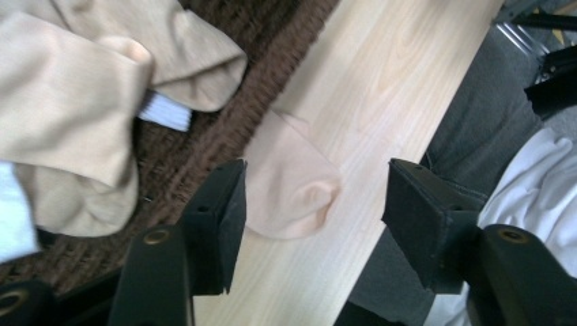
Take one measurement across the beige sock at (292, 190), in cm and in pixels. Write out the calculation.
Physical span ~ 9.7 cm
Edge pixels: (291, 117), (293, 236)
Span in the image = sqrt((293 - 291)**2 + (236 - 117)**2) = 119 px
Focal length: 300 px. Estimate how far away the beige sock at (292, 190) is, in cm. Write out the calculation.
Distance = focal length * physical span / span in the image = 300 * 9.7 / 119 = 24.5 cm
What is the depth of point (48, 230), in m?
0.179
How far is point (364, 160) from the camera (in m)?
0.260
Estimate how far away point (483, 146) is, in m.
0.387
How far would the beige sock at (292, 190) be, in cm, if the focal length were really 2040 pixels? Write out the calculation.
Distance = focal length * physical span / span in the image = 2040 * 9.7 / 119 = 166.3 cm
